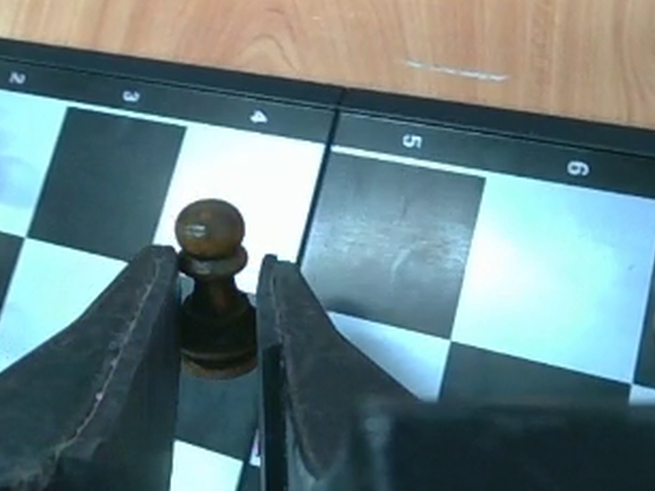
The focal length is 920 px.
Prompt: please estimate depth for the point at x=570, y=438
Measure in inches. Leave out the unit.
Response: 1.4

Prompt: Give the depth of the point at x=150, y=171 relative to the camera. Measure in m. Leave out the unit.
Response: 0.196

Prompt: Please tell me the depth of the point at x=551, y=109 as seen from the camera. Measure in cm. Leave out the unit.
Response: 19.3

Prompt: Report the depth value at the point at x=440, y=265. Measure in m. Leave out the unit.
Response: 0.176

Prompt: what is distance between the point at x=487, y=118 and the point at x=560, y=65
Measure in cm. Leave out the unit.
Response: 2.6

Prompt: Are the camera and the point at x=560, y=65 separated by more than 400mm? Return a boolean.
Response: false

